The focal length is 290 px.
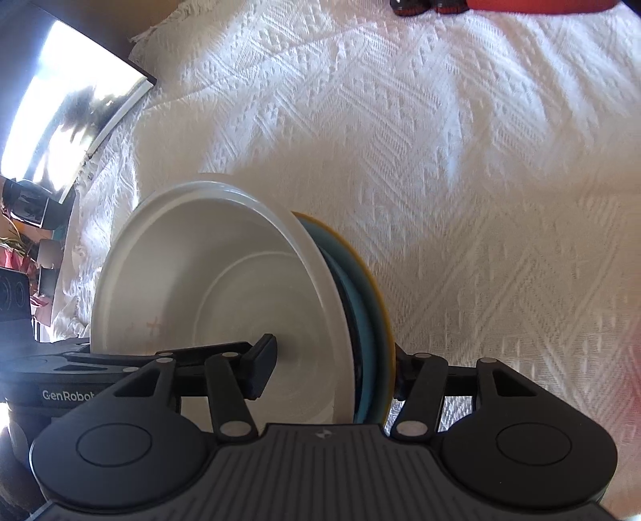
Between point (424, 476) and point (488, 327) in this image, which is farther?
point (488, 327)

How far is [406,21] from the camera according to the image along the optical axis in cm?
21.3

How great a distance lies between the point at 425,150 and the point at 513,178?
0.07 m

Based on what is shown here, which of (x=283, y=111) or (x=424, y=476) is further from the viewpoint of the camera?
(x=283, y=111)

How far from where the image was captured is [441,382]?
2.95 inches

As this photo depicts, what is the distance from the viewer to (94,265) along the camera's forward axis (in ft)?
1.72

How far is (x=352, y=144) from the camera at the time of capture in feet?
0.74

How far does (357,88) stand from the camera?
0.23m

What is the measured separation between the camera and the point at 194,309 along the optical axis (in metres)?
0.15

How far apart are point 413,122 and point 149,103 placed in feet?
1.28

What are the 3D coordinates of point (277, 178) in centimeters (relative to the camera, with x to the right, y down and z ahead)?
(-4.4, -8.1, 26.2)

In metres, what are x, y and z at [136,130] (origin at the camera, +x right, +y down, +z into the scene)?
(-0.285, -0.206, 0.350)

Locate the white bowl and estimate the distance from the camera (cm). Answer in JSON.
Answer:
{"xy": [224, 281], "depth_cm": 14.8}

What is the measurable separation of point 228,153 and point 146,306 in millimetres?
234

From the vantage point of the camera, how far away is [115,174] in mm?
413

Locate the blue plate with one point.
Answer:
(363,297)

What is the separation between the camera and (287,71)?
11.02 inches

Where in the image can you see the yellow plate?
(381,305)

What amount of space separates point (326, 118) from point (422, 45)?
0.12m

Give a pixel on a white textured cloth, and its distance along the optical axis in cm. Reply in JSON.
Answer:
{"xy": [461, 160], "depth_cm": 17.8}

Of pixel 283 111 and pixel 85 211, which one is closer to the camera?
pixel 283 111
